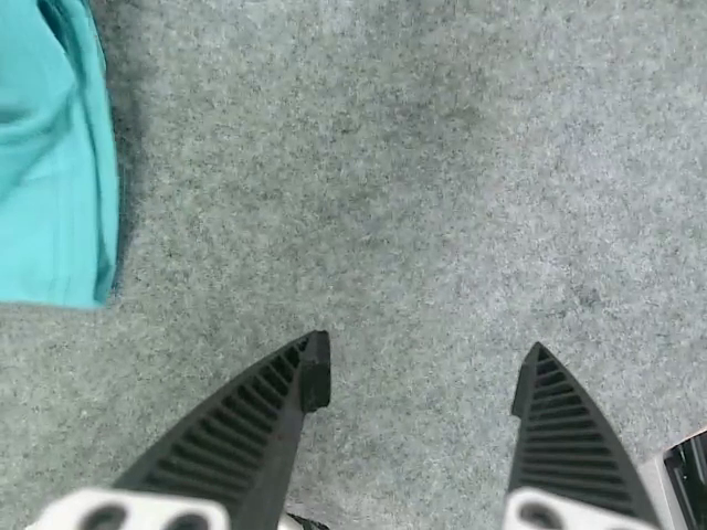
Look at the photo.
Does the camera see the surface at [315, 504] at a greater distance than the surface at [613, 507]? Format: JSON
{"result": true}
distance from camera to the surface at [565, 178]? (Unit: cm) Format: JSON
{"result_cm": 29.2}
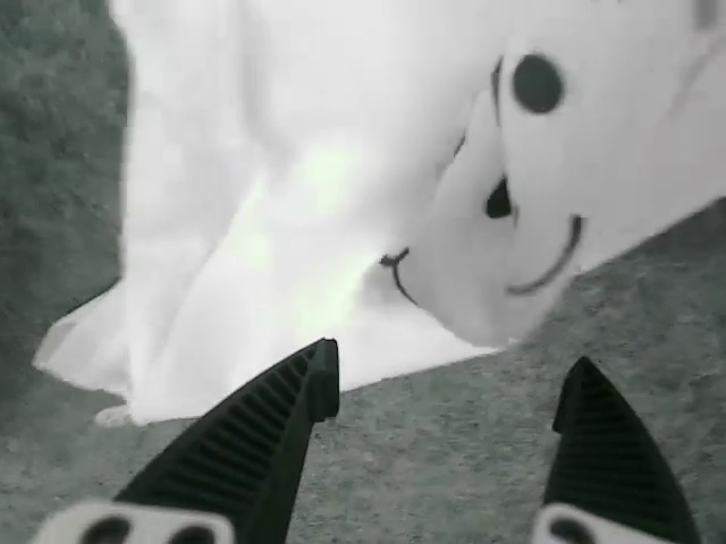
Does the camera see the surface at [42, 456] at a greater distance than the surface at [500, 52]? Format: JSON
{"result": true}
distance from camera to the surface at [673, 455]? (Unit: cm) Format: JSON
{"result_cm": 19.9}
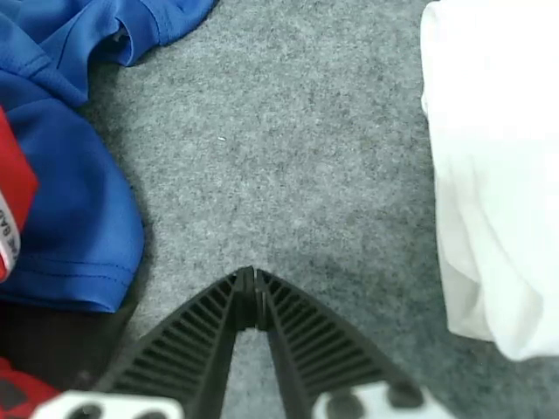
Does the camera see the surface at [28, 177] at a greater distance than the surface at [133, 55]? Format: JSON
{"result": false}
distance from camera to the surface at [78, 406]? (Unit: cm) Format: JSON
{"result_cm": 6.6}
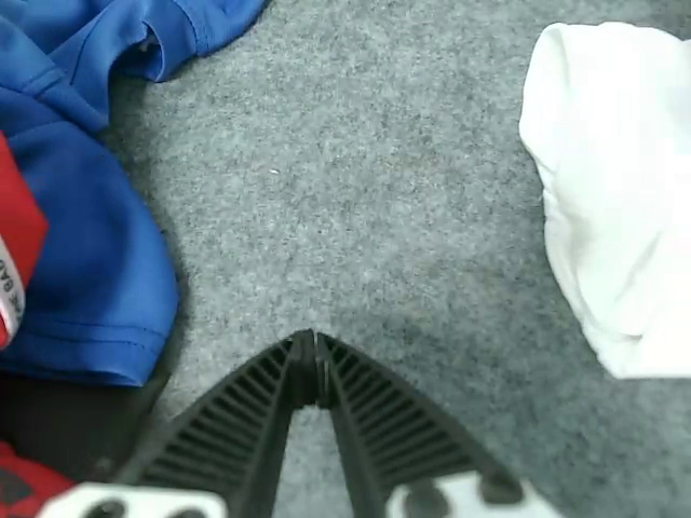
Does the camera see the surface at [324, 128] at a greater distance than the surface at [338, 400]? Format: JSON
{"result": true}
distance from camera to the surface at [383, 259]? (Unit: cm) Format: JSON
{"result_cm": 17.2}
